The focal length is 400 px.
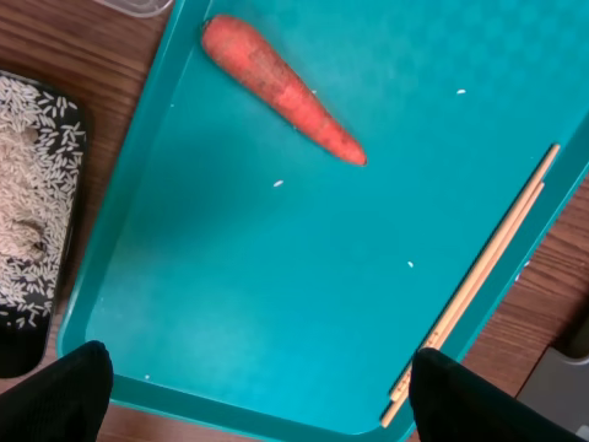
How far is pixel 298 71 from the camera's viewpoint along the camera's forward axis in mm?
253

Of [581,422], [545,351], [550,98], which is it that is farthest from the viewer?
[545,351]

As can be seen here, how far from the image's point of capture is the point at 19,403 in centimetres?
6.0

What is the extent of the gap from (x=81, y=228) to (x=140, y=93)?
0.324ft

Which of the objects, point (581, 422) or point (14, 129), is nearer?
point (14, 129)

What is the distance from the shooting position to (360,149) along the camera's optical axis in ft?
0.872

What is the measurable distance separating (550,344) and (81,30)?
0.449 meters

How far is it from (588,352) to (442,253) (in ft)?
0.522

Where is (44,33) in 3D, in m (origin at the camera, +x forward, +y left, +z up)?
(0.219, 0.145, 0.109)

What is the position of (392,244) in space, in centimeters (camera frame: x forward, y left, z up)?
(30.8, -7.3, -1.8)

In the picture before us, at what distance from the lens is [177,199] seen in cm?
26.3

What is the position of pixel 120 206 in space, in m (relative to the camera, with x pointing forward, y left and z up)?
(0.250, 0.112, 0.009)

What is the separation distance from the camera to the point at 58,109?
23.0 centimetres

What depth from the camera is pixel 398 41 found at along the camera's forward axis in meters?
0.260

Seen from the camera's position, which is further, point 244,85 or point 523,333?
point 523,333

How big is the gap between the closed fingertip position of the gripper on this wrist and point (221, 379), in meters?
0.247

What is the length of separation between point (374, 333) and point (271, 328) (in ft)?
0.284

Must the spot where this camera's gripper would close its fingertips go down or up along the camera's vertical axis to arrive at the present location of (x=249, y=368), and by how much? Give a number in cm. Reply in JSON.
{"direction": "down", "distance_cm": 8.5}

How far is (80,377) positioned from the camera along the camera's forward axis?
0.076 metres

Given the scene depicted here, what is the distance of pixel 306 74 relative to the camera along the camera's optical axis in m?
0.254

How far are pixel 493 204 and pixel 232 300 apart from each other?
21.1 cm

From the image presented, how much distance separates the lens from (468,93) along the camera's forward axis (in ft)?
0.924

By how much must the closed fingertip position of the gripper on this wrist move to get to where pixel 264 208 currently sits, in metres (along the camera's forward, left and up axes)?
(0.183, 0.013, 0.043)

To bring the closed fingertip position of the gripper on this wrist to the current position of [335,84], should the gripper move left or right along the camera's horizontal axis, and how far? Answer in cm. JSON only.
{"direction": "right", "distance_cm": 3.5}

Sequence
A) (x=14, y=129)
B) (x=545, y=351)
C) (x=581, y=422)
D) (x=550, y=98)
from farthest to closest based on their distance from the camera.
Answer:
(x=545, y=351) → (x=581, y=422) → (x=550, y=98) → (x=14, y=129)

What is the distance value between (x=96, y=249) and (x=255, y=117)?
0.135m

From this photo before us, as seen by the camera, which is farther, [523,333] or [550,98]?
[523,333]
